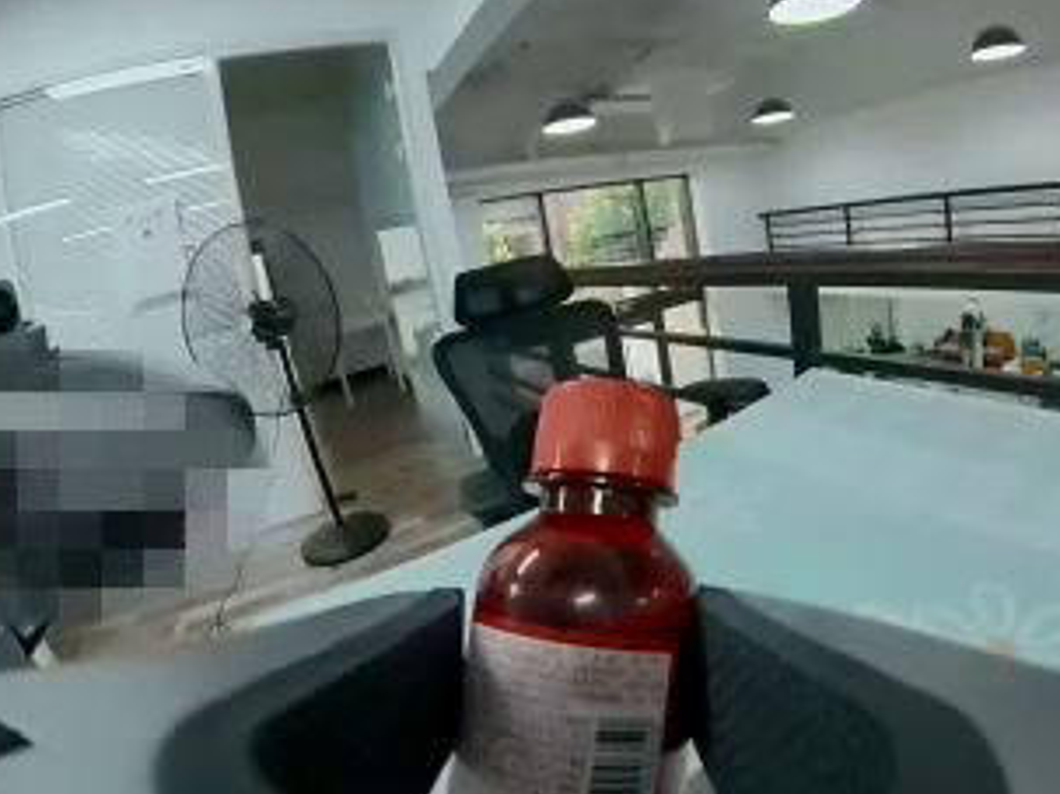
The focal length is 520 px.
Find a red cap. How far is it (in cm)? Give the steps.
Pixel: (606, 438)
Endpoints: (541, 422), (676, 438)
Size in the image = √((676 - 541)² + (438 - 422)²) = 136 px
Real size ≈ 2.8 cm
Depth = focal length × real size / size in the image = 520 × 2.8 / 136 = 10.7 cm
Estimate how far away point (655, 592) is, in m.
0.094
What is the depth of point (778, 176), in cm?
739.3
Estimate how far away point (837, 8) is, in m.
2.460
